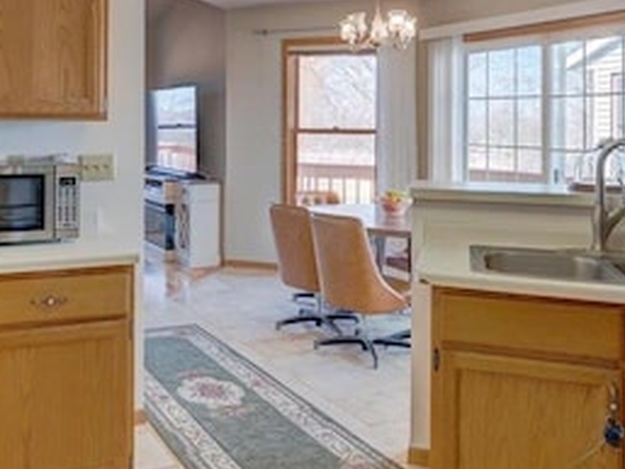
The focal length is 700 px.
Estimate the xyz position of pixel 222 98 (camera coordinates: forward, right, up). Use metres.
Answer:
(6.36, -0.84, 1.27)

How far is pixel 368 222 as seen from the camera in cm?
427

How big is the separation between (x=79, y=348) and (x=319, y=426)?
4.40 feet

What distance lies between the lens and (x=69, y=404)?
93.0 inches

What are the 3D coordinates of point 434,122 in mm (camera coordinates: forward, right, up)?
(5873, 944, 933)

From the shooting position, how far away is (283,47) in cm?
618

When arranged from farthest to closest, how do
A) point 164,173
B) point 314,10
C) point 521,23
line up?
1. point 164,173
2. point 314,10
3. point 521,23

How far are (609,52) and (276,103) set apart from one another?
264 centimetres

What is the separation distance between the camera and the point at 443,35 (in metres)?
5.67

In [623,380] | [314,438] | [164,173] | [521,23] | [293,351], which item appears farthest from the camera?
[164,173]

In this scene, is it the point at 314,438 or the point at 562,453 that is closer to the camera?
the point at 562,453

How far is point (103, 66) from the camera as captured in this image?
256cm

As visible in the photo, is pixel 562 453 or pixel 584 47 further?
pixel 584 47

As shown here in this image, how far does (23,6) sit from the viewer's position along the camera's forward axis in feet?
7.72

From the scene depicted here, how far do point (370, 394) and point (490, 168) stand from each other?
261 cm

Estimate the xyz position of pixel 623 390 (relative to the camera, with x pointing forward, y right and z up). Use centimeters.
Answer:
(223, 83, -40)

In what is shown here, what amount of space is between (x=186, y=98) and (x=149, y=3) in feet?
4.86

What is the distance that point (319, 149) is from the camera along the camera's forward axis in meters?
6.40

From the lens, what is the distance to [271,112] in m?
6.29

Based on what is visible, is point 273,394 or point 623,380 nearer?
point 623,380

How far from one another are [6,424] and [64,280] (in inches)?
19.2

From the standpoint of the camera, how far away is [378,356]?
14.2ft

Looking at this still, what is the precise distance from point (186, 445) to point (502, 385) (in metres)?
1.38
